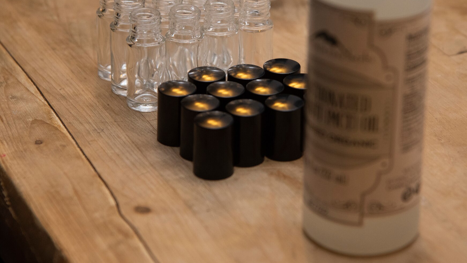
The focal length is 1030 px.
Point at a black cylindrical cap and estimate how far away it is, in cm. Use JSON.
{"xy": [213, 145], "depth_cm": 47.0}
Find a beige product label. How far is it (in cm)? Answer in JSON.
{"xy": [363, 112], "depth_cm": 40.4}
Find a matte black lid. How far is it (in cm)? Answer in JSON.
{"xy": [176, 88], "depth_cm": 49.7}
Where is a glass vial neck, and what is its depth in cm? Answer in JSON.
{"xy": [219, 15], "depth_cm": 53.3}
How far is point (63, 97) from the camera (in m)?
0.542
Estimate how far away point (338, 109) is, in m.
0.406
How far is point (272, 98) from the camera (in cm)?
48.8
